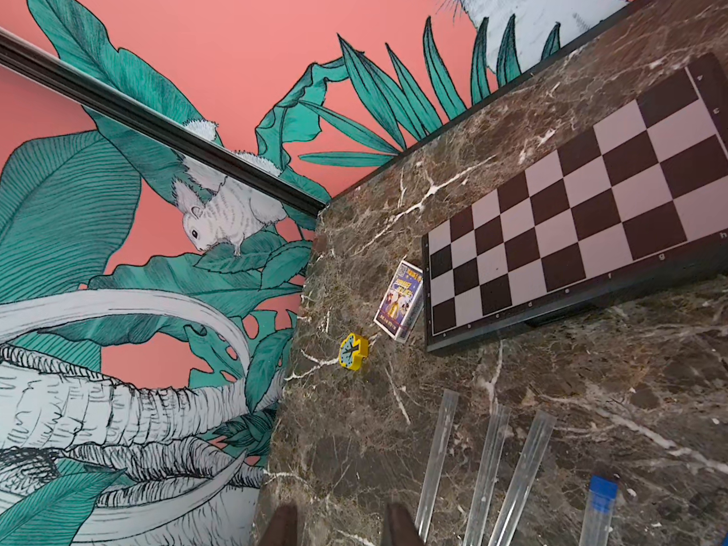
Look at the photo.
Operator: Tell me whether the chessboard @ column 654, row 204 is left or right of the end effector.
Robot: Right.
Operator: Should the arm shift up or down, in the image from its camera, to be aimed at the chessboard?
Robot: Up.
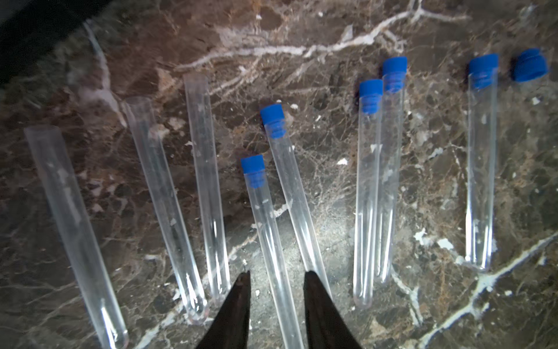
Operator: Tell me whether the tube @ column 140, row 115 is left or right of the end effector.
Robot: Left.
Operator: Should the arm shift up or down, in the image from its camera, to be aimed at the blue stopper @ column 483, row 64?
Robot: Up.
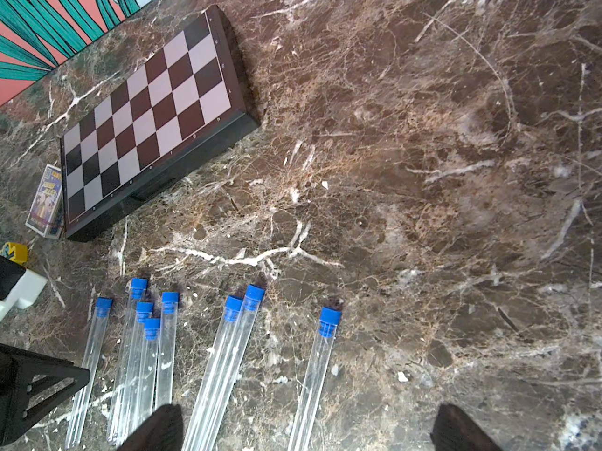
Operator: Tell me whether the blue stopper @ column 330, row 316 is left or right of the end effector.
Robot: Right.
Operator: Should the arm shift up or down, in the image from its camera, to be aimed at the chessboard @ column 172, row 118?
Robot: Up.
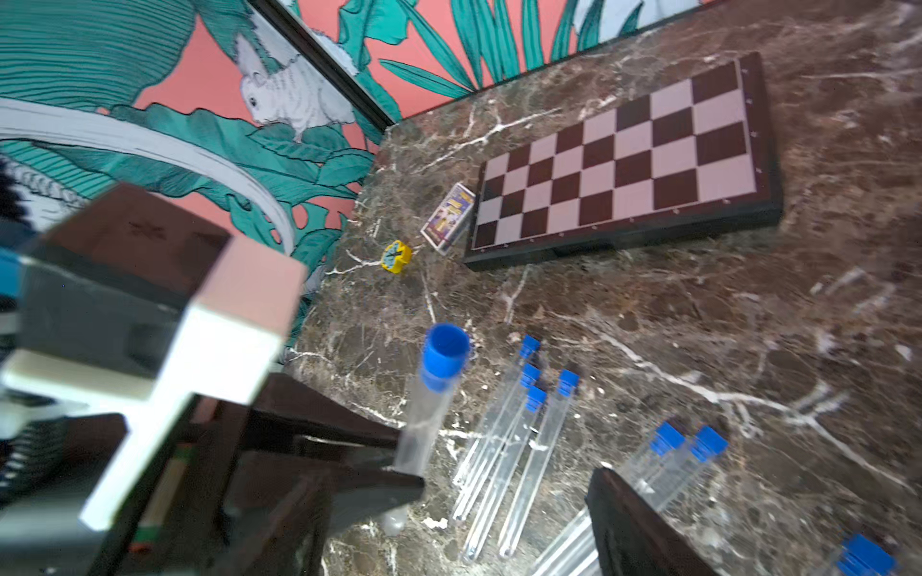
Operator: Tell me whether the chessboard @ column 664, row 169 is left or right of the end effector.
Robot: Right.
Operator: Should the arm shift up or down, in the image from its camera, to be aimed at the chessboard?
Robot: Up.
